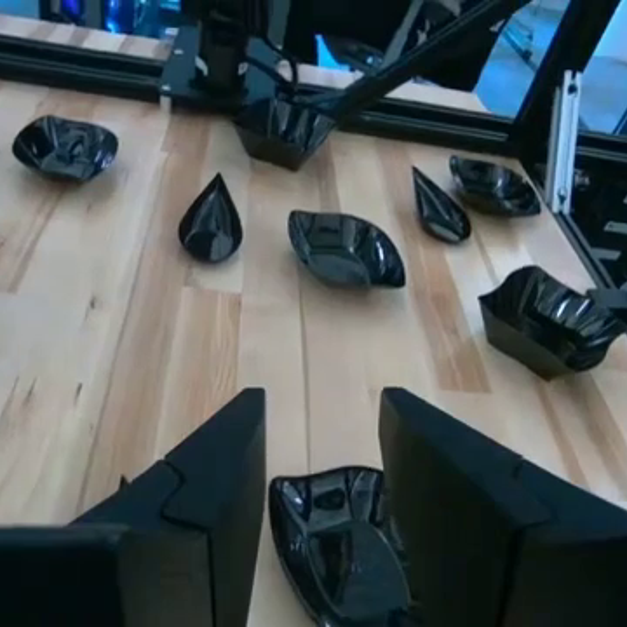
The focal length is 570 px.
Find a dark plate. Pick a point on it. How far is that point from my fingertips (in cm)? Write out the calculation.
Where the fingertips would meet: at (327, 417), depth ≈ 11.0 cm
Dark plate: at (65, 148), depth ≈ 48.3 cm
Ahead = object depth − fingertip depth = 48.3 − 11.0 = 37.3 cm
Right of the fingertips ≈ -19.1 cm
Down from the fingertips ≈ -16.5 cm
Distance = √(ahead² + right² + down²) = √(37.3² + (-19.1)² + (-16.5)²) = 45.0 cm
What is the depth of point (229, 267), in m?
0.440
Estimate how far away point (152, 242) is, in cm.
44.6
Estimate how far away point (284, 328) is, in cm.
40.2
